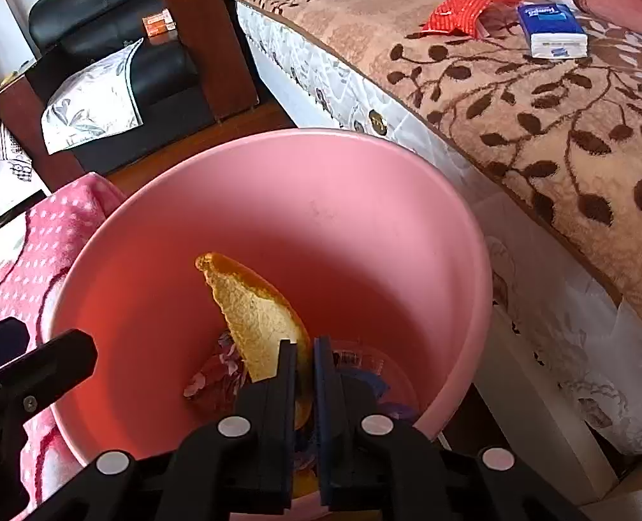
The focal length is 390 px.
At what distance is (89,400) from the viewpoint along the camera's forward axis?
0.547 feet

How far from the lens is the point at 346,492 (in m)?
0.067

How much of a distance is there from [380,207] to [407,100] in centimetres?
15.6

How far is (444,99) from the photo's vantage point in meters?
0.298

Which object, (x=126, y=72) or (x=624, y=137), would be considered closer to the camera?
(x=624, y=137)

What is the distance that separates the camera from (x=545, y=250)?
0.247m

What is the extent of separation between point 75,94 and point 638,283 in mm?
1476

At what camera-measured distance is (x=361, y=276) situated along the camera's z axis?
297mm

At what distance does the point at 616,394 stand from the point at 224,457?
11.00 inches

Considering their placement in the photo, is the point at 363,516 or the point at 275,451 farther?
the point at 363,516

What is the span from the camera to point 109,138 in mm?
1200

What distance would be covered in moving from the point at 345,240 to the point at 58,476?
24.0 centimetres

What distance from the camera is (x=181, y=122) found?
127.9 cm

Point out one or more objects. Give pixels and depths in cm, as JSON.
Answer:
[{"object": "orange peel", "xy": [255, 319], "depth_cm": 13.3}]

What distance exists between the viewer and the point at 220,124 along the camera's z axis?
4.397ft

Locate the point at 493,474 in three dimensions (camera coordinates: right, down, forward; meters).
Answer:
(0.034, 0.042, 0.063)

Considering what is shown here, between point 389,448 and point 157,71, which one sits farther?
point 157,71

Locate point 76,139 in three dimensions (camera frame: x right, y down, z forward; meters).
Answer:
(-0.842, -0.416, 1.119)
